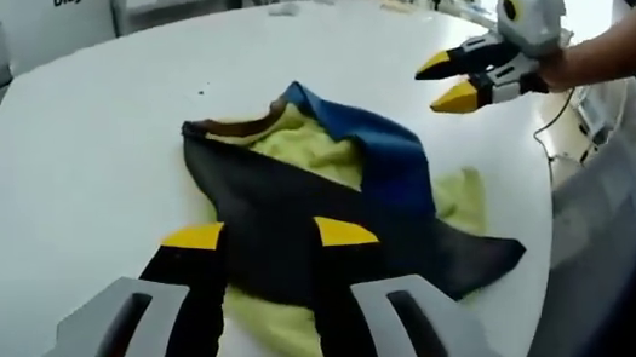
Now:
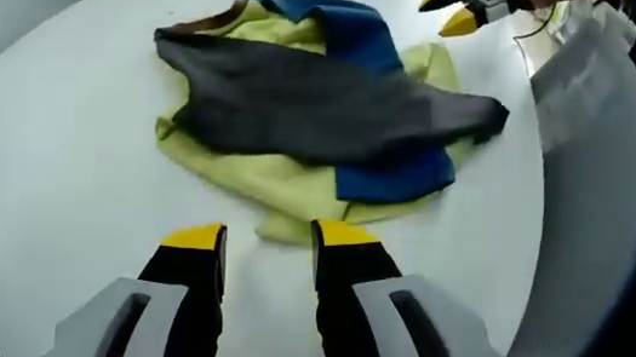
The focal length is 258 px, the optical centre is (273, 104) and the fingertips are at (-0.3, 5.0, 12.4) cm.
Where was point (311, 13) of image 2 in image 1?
[351, 138]
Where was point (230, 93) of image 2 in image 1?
[257, 227]
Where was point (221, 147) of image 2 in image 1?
[244, 286]
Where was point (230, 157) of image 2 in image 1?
[254, 301]
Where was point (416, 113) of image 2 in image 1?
[437, 266]
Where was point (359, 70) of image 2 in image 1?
[391, 213]
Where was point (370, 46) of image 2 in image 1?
[406, 183]
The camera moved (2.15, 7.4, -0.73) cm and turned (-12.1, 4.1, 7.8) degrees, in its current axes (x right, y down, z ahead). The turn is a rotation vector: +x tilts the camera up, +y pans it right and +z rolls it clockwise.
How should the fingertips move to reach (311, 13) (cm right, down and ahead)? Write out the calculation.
Same point in image 1: (351, 138)
Lens distortion: too large to triangulate
Depth ~ 28.4 cm
Right of the camera ~ 4.5 cm
Down from the camera ~ -10.6 cm
From the fingertips = (right, down, depth) - fingertips = (4.5, -10.6, 28.4) - (-0.3, 5.0, 12.4) = (4.8, -15.6, 16.0) cm
Would the fingertips close on that exact spot? no
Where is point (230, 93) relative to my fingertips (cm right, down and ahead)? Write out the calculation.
Same point in image 1: (257, 227)
Lens distortion: too large to triangulate
Depth ~ 21.2 cm
Right of the camera = (x - centre x) * depth / focal length = (230 - 273) * 21.2 / 258 = -3.5 cm
Down from the camera = (y - centre y) * depth / focal length = (93 - 104) * 21.2 / 258 = -0.9 cm
From the fingertips = (right, down, depth) - fingertips = (-3.5, -0.9, 21.2) - (-0.3, 5.0, 12.4) = (-3.2, -5.9, 8.8) cm
Would the fingertips close on that exact spot? no
